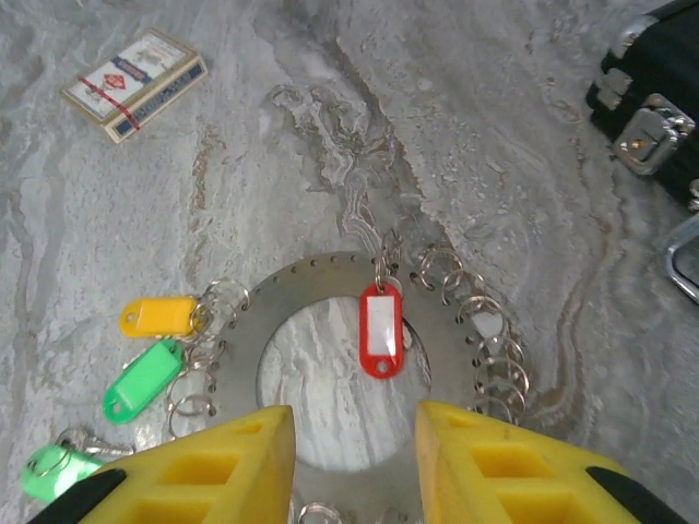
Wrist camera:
Point to the yellow key, then give the depth in millimeters.
Answer: x=160, y=317, 229 mm
Give the pixel coordinates of a red key.
Answer: x=381, y=331
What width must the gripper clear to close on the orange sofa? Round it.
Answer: This image doesn't seem to have an orange sofa in it.
Find a green key and give the pixel.
Answer: x=143, y=394
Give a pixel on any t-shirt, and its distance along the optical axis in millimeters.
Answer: I can't tell, because I don't see any t-shirt.
